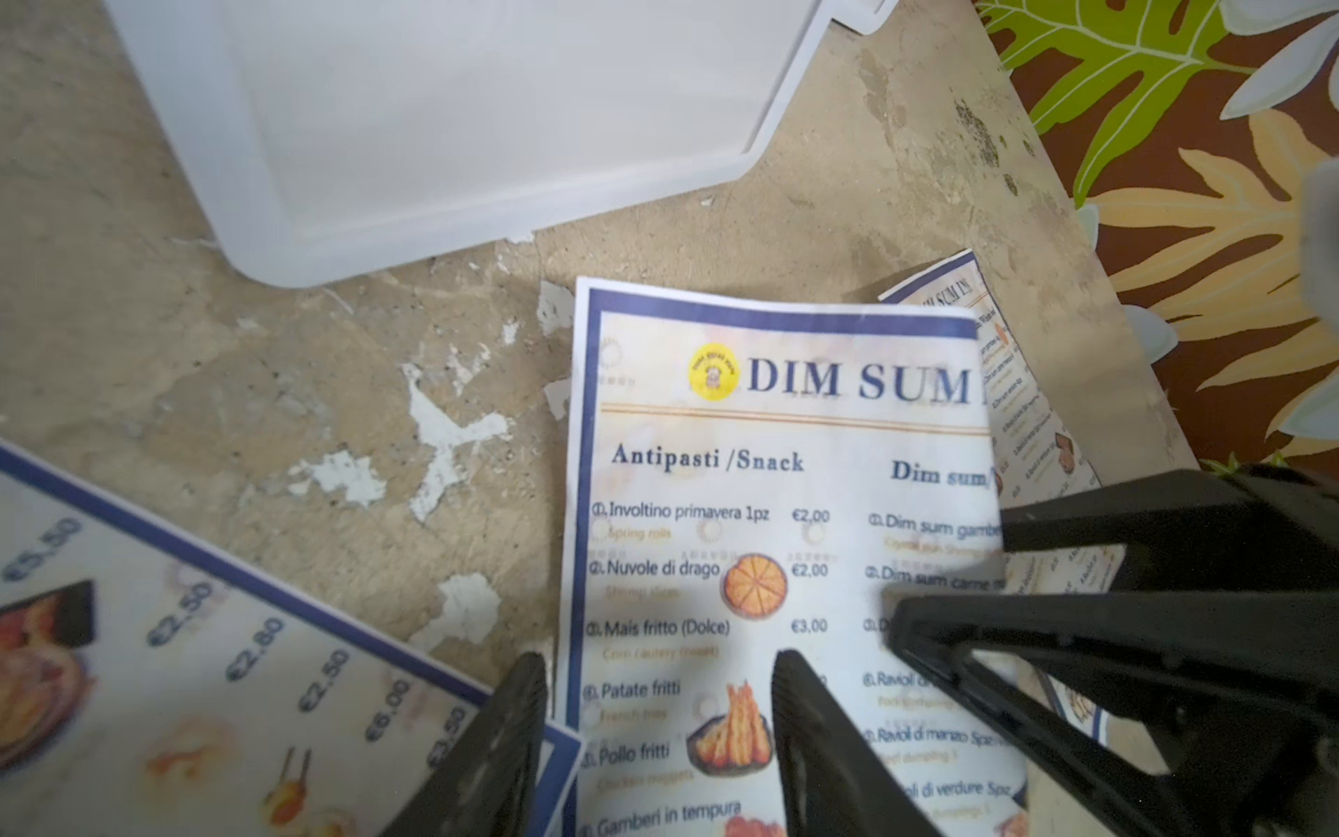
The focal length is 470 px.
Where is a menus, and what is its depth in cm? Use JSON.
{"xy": [1043, 469], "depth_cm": 25.0}
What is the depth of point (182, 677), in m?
0.07
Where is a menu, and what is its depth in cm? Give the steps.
Location: (783, 486)
Endpoints: (563, 557), (1001, 557)
Size in the image = 1001 − 563 = 438 px
True size ≈ 10.9 cm
Distance from the camera = focal length × true size ÷ size in the image = 470 × 10.9 ÷ 438 = 11.7 cm
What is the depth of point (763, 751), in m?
0.11
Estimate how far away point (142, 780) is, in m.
0.07
